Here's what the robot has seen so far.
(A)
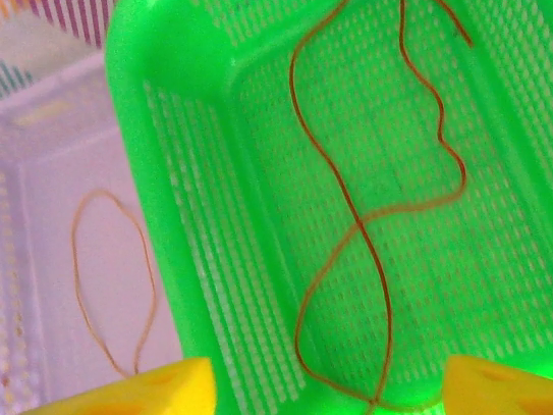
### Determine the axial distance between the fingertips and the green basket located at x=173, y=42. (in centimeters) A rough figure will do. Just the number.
25

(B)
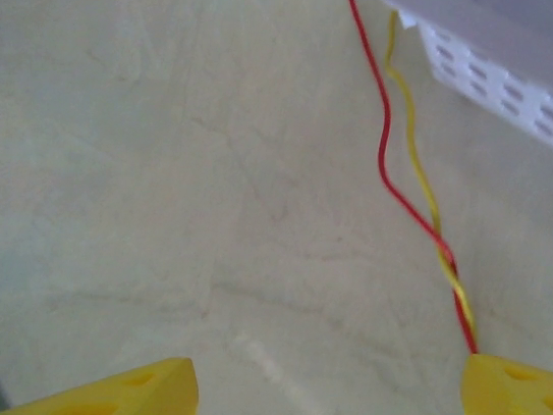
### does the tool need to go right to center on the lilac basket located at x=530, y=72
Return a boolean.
True

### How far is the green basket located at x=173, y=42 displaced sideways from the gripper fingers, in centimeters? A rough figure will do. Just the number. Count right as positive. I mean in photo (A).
-11

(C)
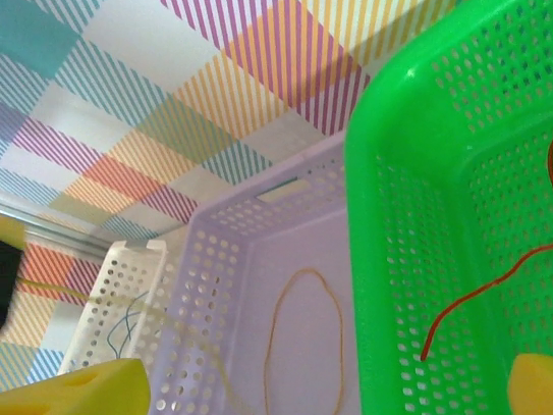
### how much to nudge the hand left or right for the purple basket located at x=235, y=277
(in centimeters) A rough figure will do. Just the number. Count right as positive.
-10

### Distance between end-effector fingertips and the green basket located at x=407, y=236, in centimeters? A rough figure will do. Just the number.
18

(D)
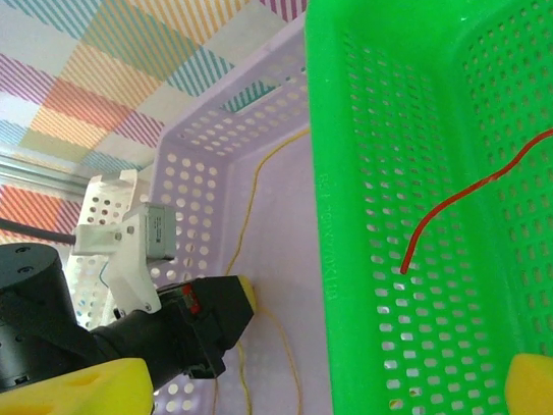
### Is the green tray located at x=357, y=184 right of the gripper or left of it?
right

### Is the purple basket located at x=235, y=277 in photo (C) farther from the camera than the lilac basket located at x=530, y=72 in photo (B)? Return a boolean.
True

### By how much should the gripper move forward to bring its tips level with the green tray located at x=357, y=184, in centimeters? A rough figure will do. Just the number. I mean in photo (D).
11

